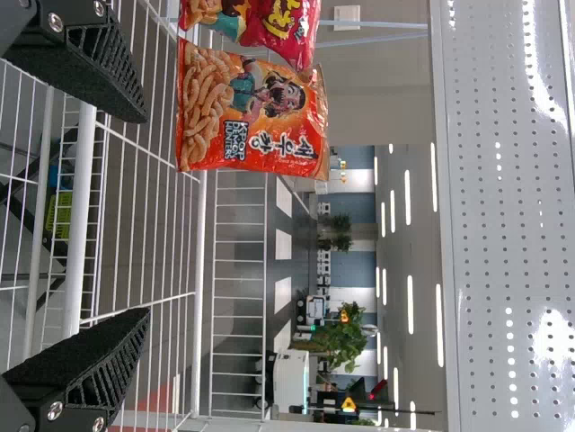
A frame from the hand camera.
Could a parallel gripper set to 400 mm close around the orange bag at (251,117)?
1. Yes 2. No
1
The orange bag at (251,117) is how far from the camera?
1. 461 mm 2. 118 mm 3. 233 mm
1
